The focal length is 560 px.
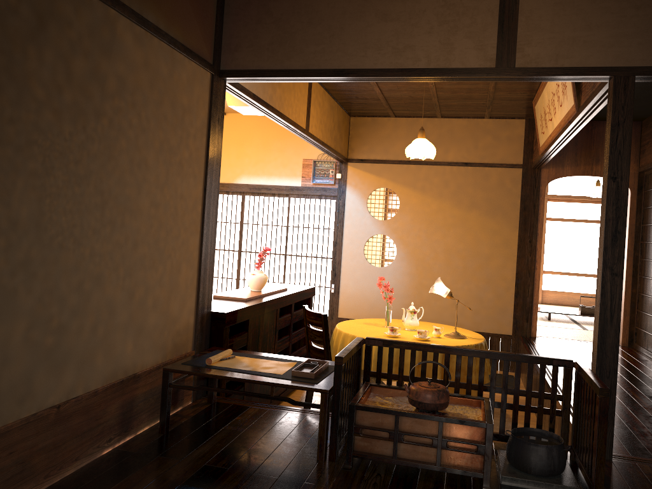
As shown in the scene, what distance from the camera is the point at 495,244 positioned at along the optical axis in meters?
6.82

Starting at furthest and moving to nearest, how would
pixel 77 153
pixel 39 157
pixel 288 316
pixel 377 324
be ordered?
1. pixel 377 324
2. pixel 288 316
3. pixel 77 153
4. pixel 39 157

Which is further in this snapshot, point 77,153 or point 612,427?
point 612,427

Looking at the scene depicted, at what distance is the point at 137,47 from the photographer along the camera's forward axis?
8.80 feet

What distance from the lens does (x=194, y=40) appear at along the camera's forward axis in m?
3.21

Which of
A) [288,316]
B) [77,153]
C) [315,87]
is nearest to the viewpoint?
[77,153]

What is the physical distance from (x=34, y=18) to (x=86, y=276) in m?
1.04

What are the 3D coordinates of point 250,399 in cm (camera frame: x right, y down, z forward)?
(-56, 126, 415)

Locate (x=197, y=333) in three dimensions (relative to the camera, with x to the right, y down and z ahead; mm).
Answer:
(-784, 644, 3433)

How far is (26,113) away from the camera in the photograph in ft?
6.70

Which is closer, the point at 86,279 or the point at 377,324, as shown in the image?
the point at 86,279

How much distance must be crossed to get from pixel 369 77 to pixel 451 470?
2127mm

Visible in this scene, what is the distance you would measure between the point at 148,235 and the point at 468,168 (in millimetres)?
4900

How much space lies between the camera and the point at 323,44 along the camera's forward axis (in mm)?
3362

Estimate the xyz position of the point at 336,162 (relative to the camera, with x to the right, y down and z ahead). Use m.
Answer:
(0.14, -0.85, 7.32)

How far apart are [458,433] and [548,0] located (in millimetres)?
2303

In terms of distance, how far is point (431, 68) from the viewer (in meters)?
3.20

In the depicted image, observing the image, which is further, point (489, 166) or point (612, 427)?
point (489, 166)

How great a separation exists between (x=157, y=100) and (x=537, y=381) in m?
4.12

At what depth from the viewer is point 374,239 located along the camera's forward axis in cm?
1028

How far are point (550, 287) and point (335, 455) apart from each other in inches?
519

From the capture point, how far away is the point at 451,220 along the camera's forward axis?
6.95 metres

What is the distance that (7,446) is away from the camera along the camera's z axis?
2037mm
